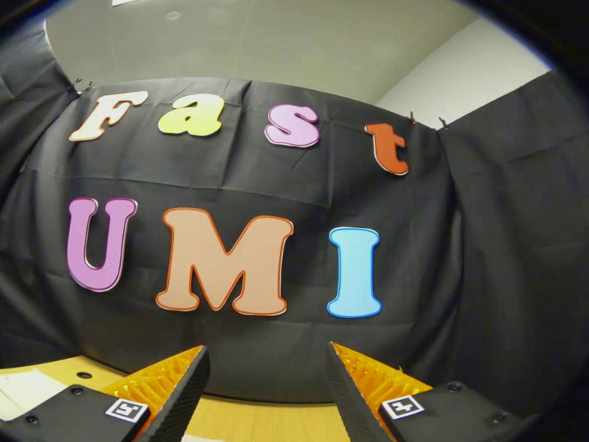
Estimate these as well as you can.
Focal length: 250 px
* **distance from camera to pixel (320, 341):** 59.1 centimeters
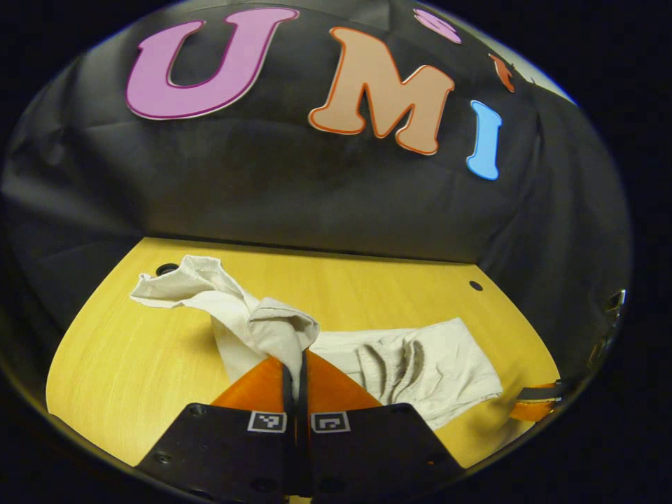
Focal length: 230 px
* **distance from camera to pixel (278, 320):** 13.8 centimeters
